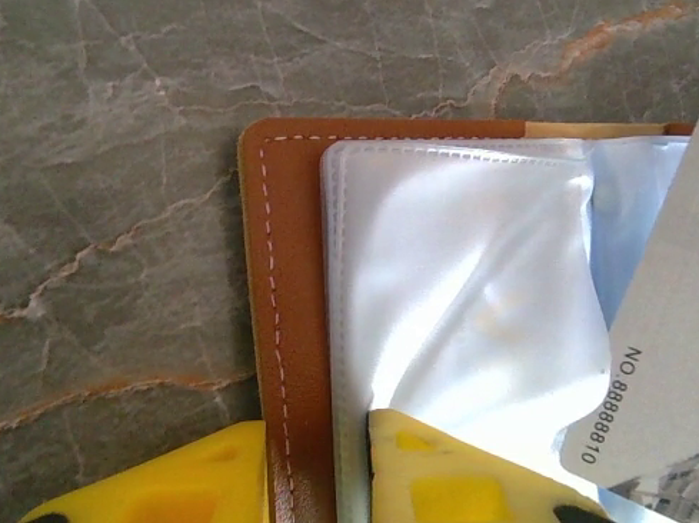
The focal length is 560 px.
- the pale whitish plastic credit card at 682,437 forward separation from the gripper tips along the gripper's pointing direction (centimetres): 1.1
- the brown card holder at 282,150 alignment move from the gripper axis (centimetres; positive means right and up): (-0.7, +4.5)
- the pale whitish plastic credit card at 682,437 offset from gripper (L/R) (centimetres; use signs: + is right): +6.8
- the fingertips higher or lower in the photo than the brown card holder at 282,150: lower
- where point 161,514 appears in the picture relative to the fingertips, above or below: below
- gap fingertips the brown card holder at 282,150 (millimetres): 50
